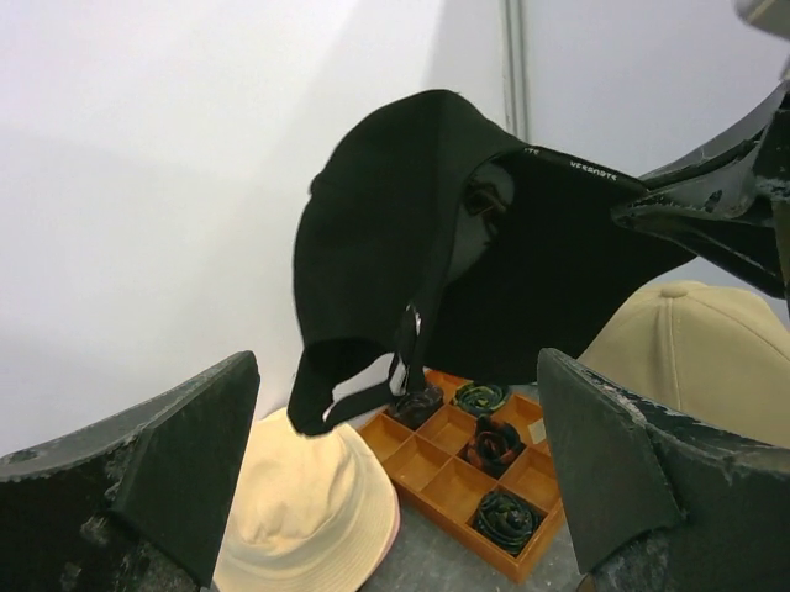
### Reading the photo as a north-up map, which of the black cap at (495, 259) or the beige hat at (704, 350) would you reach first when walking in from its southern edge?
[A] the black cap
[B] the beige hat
[B]

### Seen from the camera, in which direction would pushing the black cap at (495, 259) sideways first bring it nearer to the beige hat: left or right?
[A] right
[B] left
[A]

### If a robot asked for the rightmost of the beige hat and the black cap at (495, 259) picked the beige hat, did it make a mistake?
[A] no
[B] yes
[A]

